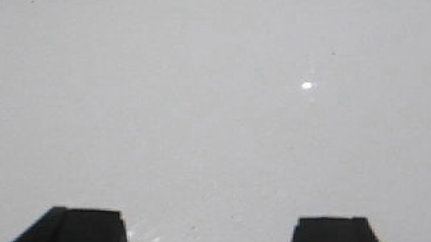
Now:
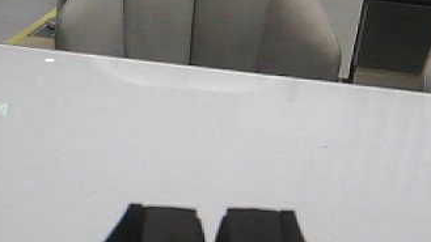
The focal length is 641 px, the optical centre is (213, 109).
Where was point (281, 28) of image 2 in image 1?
out of view
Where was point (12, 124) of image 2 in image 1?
[0, 107]
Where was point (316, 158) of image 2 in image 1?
[324, 73]
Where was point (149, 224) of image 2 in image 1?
on the gripper
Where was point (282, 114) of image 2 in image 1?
[280, 12]
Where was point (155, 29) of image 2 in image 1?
out of view
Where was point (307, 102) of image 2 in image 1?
out of view
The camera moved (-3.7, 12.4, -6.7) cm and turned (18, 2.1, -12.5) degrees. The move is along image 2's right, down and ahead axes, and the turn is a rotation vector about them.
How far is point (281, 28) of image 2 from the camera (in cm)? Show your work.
Match in image 1: out of view, so can't triangulate
Depth ≈ 112.9 cm
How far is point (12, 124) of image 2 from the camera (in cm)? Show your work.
Match in image 1: (0, 107)
Lens distortion: small
With the camera's turn undone = (0, 107) rotated by (-18, -2.1, 12.5) degrees = (-52, 262)
Parallax in y = 262 − 124 = 138 px
Pixels from centre = 262 − 109 = 153 px
Depth = (focal length × move down − pixels from centre × move ahead) ÷ parallax = (641 × 12.4 − 153 × (-6.7)) ÷ 138 = (7948.4 − (-1025.1)) ÷ 138 = 8973.5 ÷ 138 = 65.0 cm
